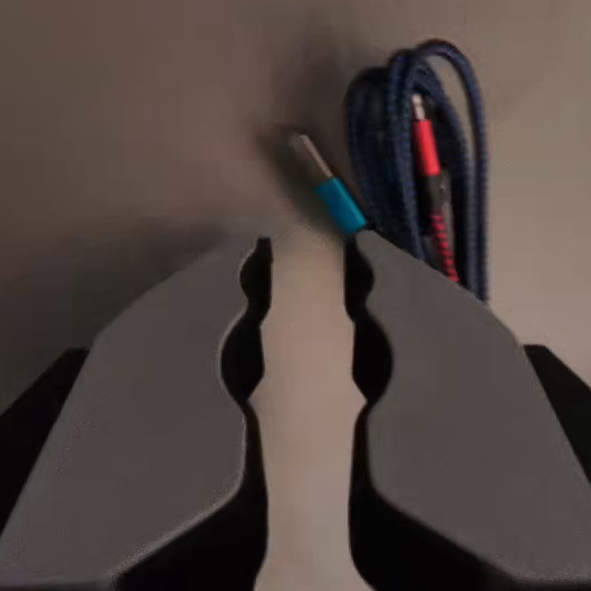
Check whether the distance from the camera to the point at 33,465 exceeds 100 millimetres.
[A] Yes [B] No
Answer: B
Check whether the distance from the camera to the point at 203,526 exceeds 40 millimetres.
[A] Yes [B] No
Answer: A
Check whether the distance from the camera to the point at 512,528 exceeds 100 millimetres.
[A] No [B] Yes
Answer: A
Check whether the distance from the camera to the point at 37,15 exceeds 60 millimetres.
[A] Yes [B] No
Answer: A
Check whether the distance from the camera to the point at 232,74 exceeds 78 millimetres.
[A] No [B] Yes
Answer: B
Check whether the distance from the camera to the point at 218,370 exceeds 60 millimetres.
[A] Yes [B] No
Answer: A
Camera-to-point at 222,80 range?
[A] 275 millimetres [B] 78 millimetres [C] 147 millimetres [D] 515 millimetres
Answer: C
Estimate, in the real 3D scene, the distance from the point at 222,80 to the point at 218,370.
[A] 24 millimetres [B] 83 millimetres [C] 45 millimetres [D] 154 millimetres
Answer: B
